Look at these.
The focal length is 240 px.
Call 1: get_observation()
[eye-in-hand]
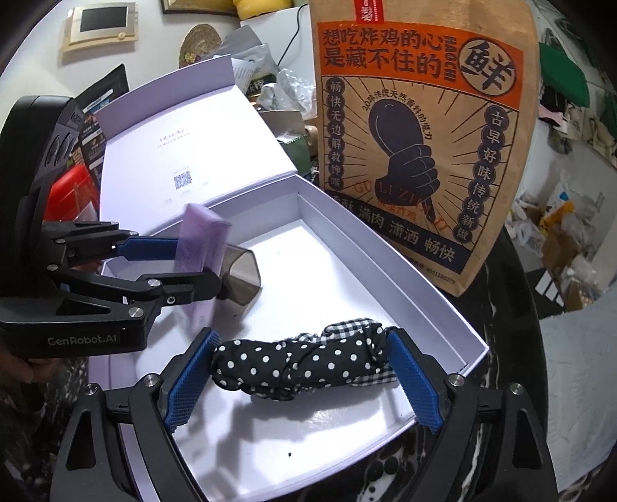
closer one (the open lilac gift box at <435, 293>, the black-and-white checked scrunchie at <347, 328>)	the open lilac gift box
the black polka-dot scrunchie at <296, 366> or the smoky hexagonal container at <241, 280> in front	the black polka-dot scrunchie
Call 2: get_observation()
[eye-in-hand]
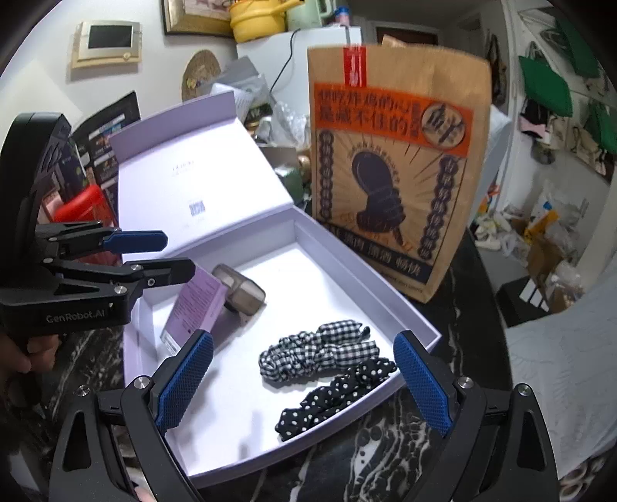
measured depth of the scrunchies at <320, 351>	176 millimeters
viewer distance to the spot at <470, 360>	171 millimeters
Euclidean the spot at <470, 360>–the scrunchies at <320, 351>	148 millimeters
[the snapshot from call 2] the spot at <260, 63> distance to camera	695 millimeters
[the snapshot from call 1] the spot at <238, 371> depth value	93 millimeters
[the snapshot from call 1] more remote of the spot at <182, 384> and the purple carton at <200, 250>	the purple carton at <200, 250>
